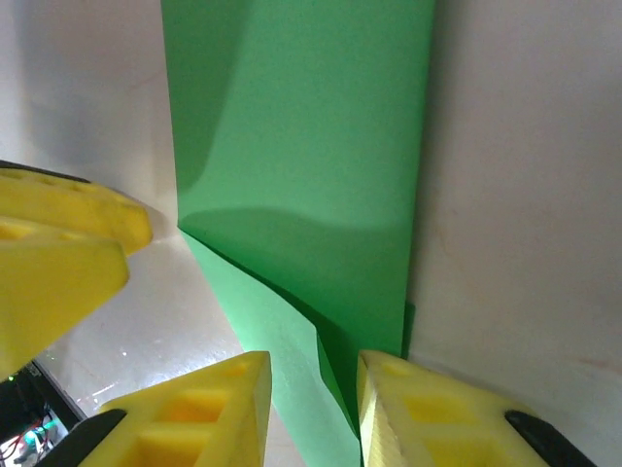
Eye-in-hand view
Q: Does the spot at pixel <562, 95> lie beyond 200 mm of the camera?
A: No.
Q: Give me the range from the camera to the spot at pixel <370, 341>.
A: Approximately 106 mm.
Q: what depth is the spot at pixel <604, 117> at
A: Approximately 66 mm.
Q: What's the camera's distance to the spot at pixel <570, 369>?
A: Approximately 79 mm.
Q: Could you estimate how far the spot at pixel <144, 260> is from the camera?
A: Approximately 179 mm.
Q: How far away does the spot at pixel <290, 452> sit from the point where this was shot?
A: Approximately 145 mm.
